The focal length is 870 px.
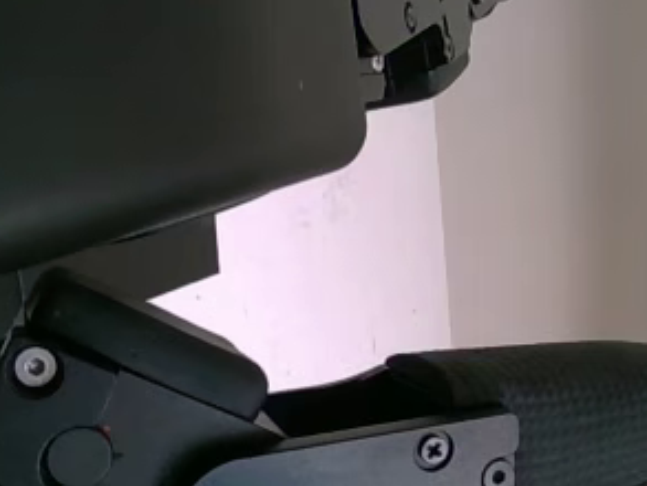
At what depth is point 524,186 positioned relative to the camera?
404 millimetres

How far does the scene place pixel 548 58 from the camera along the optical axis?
1.263 feet

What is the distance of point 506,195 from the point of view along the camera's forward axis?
16.08 inches

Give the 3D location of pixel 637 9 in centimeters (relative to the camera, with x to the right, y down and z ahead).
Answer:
(12.6, -9.3, 36.4)

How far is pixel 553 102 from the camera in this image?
1.276 feet

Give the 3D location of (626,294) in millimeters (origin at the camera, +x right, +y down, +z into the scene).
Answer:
(136, 24, 394)

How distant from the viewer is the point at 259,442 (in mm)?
78

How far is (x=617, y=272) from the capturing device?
0.39m

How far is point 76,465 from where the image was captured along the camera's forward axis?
0.239 feet

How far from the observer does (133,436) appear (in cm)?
7.5

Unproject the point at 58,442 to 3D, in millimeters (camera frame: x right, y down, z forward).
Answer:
(-23, 17, 72)

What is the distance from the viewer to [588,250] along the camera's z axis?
1.306 ft
